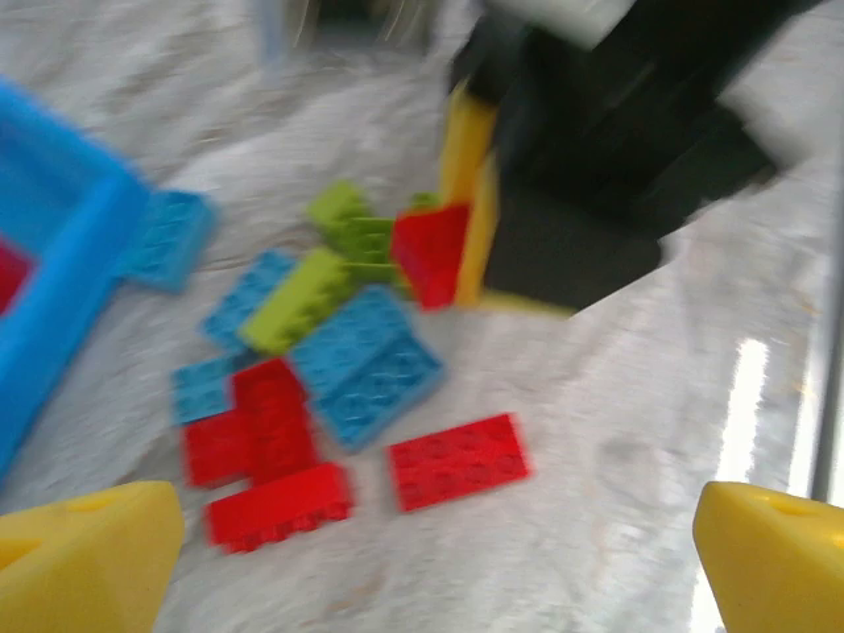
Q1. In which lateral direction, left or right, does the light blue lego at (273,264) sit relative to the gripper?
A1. Left

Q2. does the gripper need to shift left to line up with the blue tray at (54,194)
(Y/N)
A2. Y

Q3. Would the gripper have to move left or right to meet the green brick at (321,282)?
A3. Left

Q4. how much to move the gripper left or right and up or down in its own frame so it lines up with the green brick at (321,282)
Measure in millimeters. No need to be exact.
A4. Left: 61 mm; down: 32 mm

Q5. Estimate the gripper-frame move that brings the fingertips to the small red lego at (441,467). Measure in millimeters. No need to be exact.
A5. Right: 3 mm; down: 97 mm; forward: 121 mm

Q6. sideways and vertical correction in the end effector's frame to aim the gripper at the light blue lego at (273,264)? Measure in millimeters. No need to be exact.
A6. Left: 94 mm; down: 30 mm

